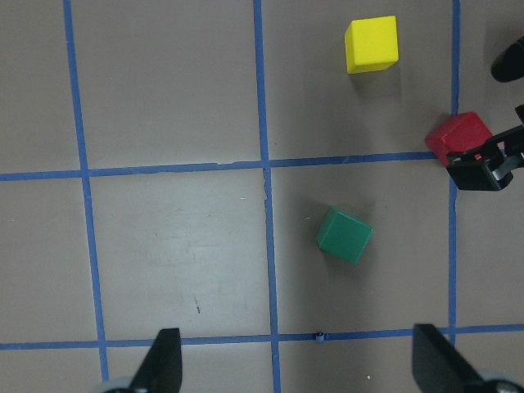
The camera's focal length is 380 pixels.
Before grasping the red block at (464, 131), what lateral and vertical alignment move is needed? I need it in millimetres. A rough figure will do. Answer: 214 to the right, then 102 up
tcp to the red block at (464, 131) along the approach axis, how far
I need it in millimetres. A rough figure will do. Number only. Answer: 287
